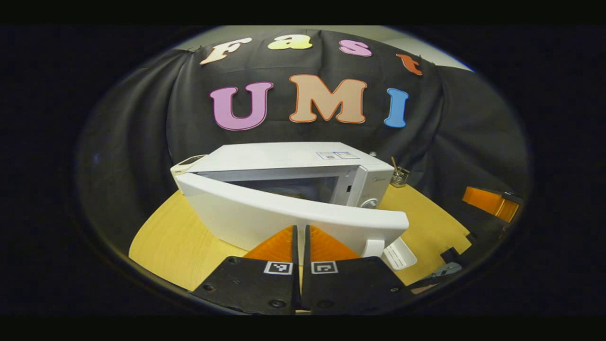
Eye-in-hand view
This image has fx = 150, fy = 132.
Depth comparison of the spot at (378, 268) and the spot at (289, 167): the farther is the spot at (289, 167).
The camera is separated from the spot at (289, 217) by 6 inches.
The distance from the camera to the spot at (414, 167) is 29 inches.
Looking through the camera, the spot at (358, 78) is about 22 inches away.
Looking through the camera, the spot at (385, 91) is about 22 inches away.
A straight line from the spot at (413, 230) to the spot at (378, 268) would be 17 inches long.
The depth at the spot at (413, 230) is 14 inches.
